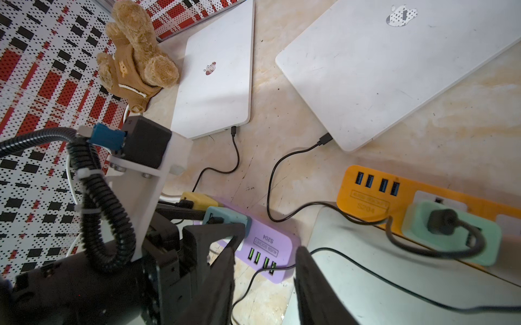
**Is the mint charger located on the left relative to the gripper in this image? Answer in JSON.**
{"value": false}

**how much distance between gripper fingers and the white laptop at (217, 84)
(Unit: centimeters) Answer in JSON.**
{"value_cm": 36.3}

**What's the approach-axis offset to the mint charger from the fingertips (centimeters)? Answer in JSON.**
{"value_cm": 1.7}

